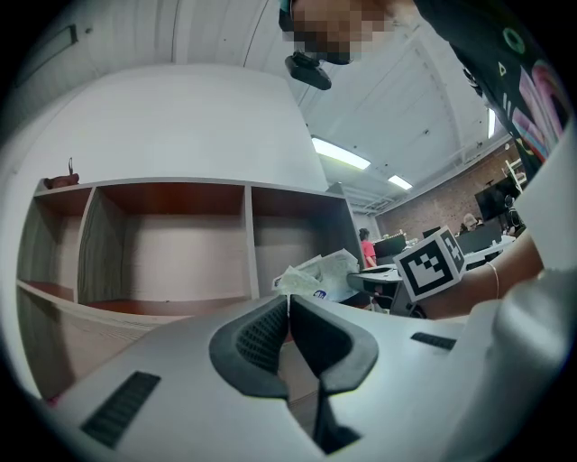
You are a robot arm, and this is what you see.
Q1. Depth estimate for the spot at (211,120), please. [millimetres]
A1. ~447 mm

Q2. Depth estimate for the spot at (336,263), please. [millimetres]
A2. ~249 mm

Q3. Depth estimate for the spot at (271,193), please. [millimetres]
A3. ~276 mm

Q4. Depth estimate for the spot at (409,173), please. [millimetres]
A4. ~3633 mm

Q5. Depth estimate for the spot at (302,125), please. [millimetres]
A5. ~715 mm

